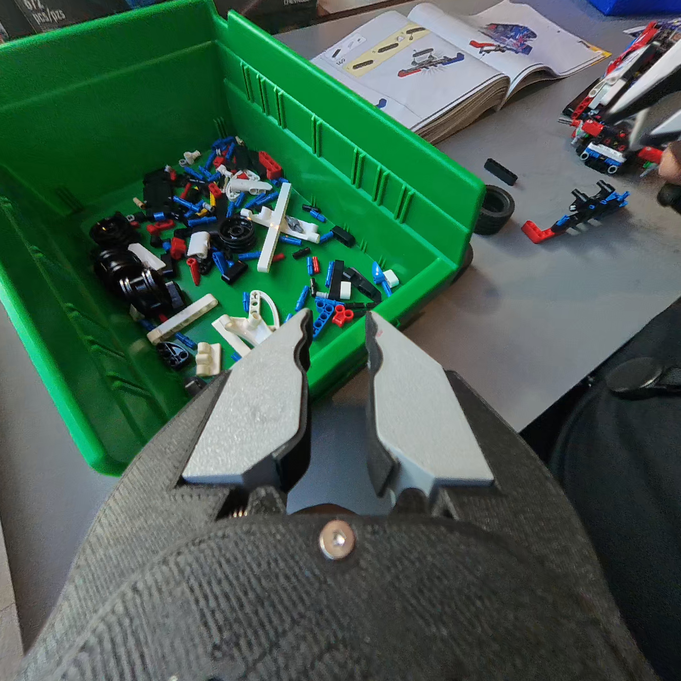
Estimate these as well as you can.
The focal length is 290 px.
- Tell me the distance between the camera and pixel (130, 18).
A: 21 cm
B: 32 cm
- A
- Let me know the depth of the big green plastic bin seen at (387, 154).
A: 19 cm
B: 6 cm
C: 10 cm
- A
- Does pixel (641, 610) lie beyond 30 cm of the camera?
A: No
B: Yes
- A
- Depth to pixel (280, 439), please.
A: 13 cm
B: 43 cm
C: 24 cm
D: 7 cm
- D
- How far from the big green plastic bin seen at (387, 154) is pixel (384, 308)?
A: 10 cm
B: 21 cm
C: 5 cm
D: 44 cm
- A
- Depth estimate for pixel (71, 553), please.
A: 8 cm
B: 16 cm
- B
- Please give distance of pixel (280, 439) from pixel (641, 610).
A: 6 cm
B: 42 cm
C: 22 cm
D: 11 cm
- C
- Pixel (40, 536) and pixel (130, 18): distance?
A: 18 cm
B: 35 cm
- B
